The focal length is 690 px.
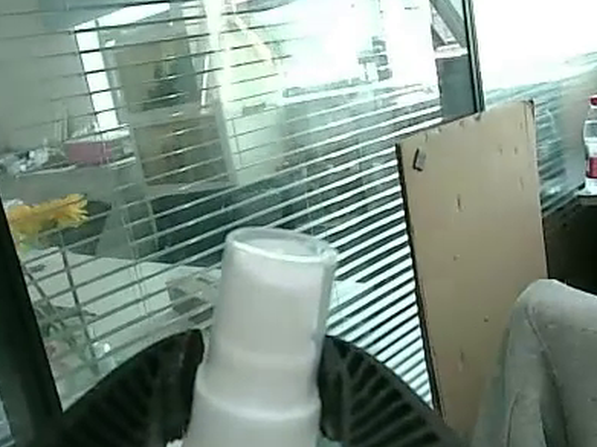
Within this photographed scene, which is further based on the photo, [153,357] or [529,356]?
[529,356]

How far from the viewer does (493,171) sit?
1.444 metres

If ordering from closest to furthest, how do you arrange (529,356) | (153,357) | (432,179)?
(153,357), (529,356), (432,179)

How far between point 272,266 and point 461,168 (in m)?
1.259

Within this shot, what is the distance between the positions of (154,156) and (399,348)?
66.7cm

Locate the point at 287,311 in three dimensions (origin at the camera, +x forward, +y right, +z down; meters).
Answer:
(0.121, -0.002, 0.016)

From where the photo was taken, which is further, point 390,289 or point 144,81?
point 390,289

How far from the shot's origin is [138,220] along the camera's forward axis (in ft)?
2.822

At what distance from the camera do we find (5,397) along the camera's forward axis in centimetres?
72.9

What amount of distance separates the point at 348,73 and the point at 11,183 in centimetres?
61.9

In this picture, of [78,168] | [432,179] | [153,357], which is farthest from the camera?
[432,179]

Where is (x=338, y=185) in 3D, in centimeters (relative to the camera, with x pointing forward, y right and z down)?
(115.9, 6.6, -6.4)

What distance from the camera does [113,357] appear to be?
33.06 inches

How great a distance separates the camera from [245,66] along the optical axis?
98.9 centimetres

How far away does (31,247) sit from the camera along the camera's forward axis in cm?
75.4

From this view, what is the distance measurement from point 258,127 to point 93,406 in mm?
926

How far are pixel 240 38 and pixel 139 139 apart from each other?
0.230m

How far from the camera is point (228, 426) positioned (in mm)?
123

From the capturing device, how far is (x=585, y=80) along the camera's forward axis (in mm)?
1964

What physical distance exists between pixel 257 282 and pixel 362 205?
1.097m

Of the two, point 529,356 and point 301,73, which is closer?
point 529,356

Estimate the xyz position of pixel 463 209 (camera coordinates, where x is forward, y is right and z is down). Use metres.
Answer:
(1.347, 0.318, -0.026)

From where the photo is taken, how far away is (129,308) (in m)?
0.851
